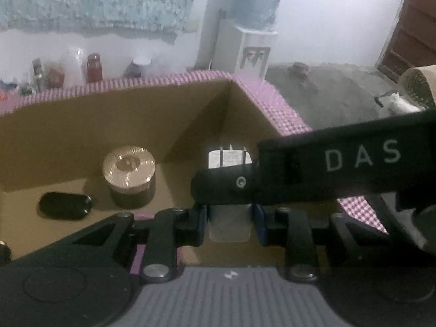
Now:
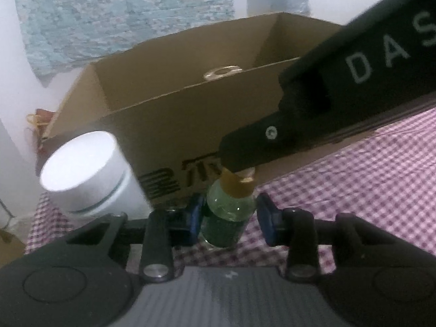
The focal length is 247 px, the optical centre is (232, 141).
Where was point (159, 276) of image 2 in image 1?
on the gripper
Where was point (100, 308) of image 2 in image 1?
on the gripper
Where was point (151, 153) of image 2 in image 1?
out of view
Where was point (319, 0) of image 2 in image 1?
[289, 9]
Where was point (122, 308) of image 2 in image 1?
on the gripper
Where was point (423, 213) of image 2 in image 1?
out of view
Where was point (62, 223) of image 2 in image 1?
out of view
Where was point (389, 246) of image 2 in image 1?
on the gripper
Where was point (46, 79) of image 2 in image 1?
out of view
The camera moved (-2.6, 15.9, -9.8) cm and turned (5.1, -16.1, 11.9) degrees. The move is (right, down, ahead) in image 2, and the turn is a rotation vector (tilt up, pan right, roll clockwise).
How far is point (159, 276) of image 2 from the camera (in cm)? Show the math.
Same point in image 1: it moves with the camera, so can't triangulate
Estimated depth ≈ 5.9 cm
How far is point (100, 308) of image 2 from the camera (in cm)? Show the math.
Same point in image 1: it moves with the camera, so can't triangulate
Estimated depth ≈ 4.1 cm
